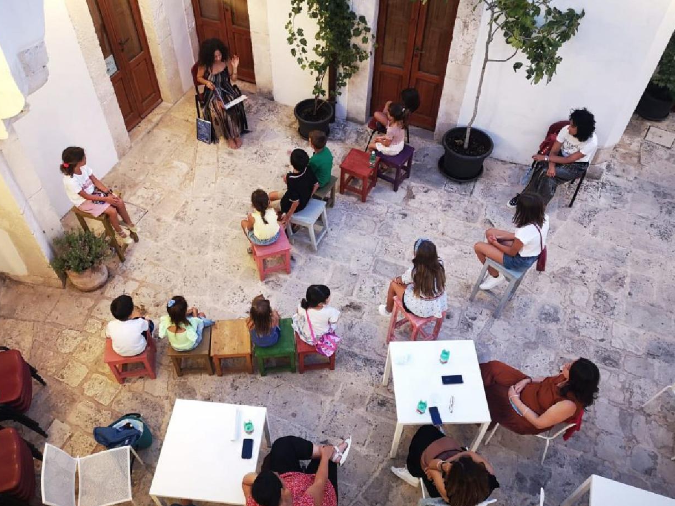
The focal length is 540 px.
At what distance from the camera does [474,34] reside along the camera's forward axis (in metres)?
6.50

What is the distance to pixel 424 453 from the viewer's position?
4.15 m

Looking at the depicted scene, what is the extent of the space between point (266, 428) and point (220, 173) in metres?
3.83

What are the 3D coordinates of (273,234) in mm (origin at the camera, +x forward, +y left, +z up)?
(5624, 660, 192)

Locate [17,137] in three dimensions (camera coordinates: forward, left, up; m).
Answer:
(4.99, 2.96, 1.07)

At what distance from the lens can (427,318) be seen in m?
5.10

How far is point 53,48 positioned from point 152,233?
2.25 meters

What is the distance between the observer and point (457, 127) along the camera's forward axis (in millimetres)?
7337

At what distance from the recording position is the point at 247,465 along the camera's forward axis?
4.02m

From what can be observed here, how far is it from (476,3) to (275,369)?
4.68 m

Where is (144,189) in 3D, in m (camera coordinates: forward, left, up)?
(7.02, 2.51, 0.83)

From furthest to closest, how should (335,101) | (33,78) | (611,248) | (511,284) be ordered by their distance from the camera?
(335,101)
(611,248)
(511,284)
(33,78)

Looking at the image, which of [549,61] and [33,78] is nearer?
[33,78]

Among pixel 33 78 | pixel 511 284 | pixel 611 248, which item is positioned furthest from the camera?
pixel 611 248

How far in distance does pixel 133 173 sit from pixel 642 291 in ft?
20.9

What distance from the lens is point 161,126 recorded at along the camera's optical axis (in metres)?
7.90

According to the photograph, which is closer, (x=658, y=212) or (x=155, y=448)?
(x=155, y=448)

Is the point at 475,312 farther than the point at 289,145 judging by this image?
No

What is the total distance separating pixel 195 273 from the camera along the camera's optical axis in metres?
6.10

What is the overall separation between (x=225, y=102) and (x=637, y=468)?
6.20 m

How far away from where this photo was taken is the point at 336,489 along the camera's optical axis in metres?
4.32

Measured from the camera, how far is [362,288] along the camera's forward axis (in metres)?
6.00

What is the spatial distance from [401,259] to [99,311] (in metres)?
3.35
